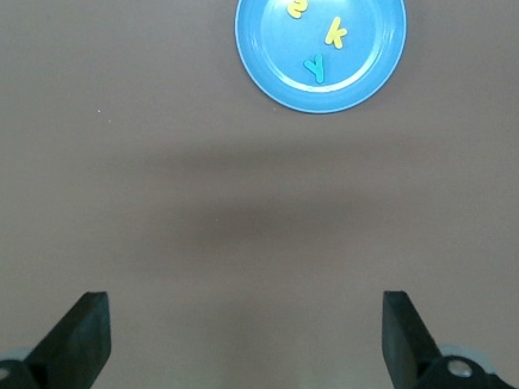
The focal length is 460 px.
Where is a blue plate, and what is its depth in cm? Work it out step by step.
Location: (263, 63)
Edges: (235, 26), (406, 26)
Apparent size = 406 − 235 = 171 px
Actual size ≈ 19.8 cm
Distance = focal length × actual size ÷ apparent size = 460 × 19.8 ÷ 171 = 53.3 cm
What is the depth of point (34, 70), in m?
0.56
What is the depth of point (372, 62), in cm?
55.4
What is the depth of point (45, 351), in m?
0.12
